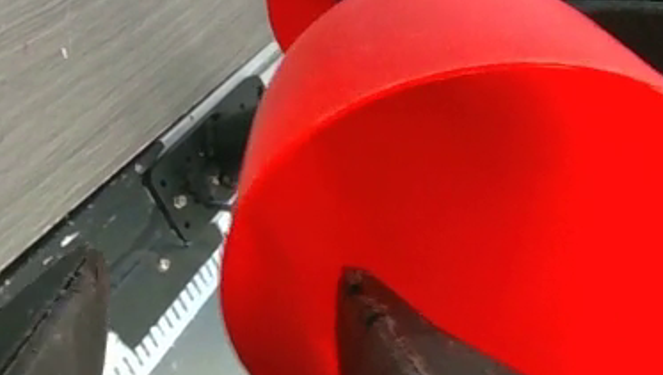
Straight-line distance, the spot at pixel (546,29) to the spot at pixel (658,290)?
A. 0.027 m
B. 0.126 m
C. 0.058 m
C

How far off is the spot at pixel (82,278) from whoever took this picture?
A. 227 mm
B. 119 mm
B

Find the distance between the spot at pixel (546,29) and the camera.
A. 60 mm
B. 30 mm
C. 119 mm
C

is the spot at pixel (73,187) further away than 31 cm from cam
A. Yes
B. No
A

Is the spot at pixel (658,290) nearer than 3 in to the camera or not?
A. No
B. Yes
A

